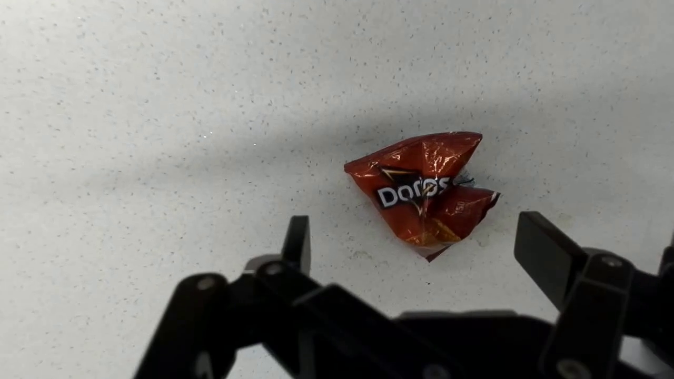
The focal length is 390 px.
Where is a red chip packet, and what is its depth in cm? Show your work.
Location: (413, 177)
Endpoints: (404, 140), (467, 235)
Span in the image = sqrt((467 - 404)^2 + (235 - 140)^2) = 114 px
Physical span: about 10.4 cm
Distance = focal length * physical span / span in the image = 390 * 10.4 / 114 = 35.6 cm
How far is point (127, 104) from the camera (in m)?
0.338
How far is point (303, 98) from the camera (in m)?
0.357
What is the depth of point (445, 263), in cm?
44.7
